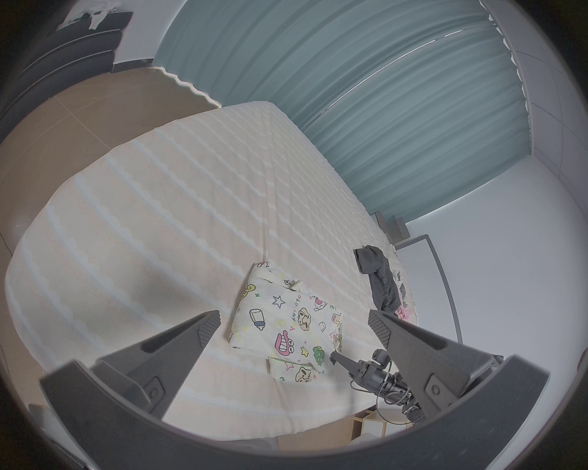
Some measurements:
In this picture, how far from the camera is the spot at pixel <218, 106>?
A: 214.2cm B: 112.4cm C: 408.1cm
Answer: B
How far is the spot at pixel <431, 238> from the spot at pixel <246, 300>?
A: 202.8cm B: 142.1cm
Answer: A
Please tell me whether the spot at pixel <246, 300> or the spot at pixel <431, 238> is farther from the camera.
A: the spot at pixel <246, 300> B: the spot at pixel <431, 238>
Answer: B
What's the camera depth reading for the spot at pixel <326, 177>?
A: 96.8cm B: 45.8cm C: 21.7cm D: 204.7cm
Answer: A
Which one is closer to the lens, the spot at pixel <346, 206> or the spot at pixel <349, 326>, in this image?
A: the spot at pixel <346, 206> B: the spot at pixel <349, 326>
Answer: B
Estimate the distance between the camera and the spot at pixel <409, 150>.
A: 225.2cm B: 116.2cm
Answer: B
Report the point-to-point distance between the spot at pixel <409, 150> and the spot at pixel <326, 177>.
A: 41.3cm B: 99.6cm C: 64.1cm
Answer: B
